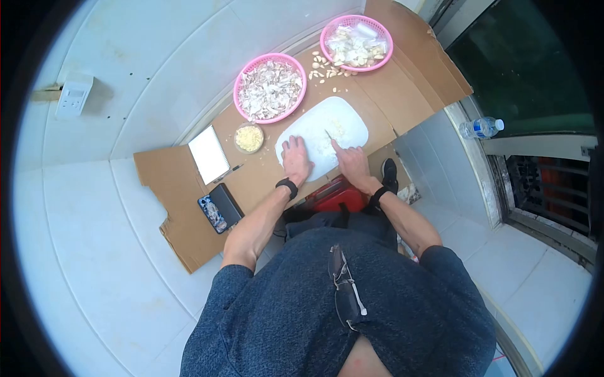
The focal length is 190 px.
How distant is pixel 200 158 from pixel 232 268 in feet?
1.875

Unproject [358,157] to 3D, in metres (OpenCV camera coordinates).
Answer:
(0.148, -0.109, 0.554)

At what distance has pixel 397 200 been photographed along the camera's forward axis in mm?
468

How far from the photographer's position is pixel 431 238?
357 mm

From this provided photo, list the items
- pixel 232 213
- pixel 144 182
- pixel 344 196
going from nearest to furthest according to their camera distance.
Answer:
pixel 144 182
pixel 232 213
pixel 344 196

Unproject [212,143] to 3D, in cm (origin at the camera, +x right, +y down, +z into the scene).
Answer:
(-38.0, -20.4, 68.3)

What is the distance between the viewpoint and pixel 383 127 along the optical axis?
1.999ft

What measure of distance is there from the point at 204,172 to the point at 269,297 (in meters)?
0.632

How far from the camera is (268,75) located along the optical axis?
54.4 centimetres

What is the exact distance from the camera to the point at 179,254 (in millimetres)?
497

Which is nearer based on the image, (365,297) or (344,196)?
(365,297)

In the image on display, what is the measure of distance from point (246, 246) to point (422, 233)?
0.387 m

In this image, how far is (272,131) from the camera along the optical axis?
0.649m

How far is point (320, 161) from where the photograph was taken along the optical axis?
0.651m

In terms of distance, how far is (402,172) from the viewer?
52.22 inches

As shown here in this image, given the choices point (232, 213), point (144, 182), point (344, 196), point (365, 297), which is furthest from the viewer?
point (344, 196)

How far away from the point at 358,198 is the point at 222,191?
649mm

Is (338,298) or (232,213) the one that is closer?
(338,298)

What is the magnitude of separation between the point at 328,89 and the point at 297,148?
0.828ft

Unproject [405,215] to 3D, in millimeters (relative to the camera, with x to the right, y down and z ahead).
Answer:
(240, 52, 432)

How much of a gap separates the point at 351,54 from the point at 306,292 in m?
0.671

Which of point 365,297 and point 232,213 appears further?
point 232,213

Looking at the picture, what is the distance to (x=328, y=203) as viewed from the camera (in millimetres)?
1012
